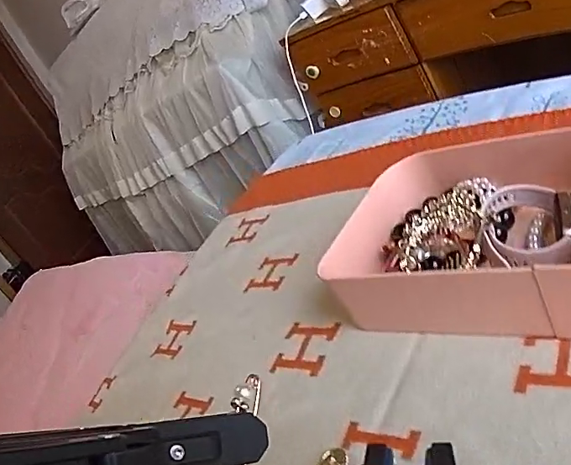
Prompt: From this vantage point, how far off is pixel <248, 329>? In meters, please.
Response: 0.395m

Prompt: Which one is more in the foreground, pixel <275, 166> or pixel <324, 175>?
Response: Pixel <324, 175>

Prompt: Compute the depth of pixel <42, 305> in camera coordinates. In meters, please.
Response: 1.497m

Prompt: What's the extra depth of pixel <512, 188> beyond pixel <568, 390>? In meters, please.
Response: 0.094m

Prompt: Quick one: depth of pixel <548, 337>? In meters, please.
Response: 0.225m

